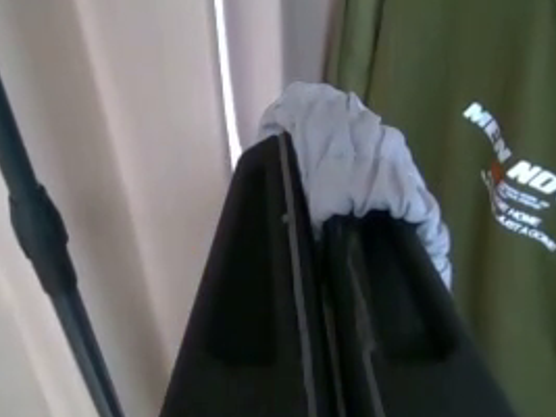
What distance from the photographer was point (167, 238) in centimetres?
78.3

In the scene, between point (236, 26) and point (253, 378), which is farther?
point (236, 26)

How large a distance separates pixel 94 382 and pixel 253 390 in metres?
0.559

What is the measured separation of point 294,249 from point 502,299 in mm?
543

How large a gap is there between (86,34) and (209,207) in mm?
215

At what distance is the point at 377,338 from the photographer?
0.088m

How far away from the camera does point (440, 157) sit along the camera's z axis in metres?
0.581

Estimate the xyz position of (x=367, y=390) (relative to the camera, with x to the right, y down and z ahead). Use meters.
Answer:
(0.010, 0.021, 0.081)

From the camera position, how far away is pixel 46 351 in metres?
0.929

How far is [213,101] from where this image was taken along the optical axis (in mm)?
609

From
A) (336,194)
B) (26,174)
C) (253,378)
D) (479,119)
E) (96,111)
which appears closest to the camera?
(253,378)

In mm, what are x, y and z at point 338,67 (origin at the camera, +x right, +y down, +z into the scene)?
(52, -129, 621)

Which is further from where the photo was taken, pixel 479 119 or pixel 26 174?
pixel 479 119

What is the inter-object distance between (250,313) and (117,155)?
0.649m

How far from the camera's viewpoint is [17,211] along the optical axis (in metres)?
0.441

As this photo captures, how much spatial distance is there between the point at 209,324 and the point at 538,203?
19.21 inches

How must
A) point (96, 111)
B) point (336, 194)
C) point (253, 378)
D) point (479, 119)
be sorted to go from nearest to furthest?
point (253, 378) → point (336, 194) → point (479, 119) → point (96, 111)

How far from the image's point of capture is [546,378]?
0.620 meters

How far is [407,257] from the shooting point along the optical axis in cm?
10.2

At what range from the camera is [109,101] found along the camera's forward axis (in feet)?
2.157

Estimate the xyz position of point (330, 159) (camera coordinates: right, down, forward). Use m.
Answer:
(0.009, -0.009, 0.120)

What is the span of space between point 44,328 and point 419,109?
566 mm

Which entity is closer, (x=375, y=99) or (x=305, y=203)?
(x=305, y=203)
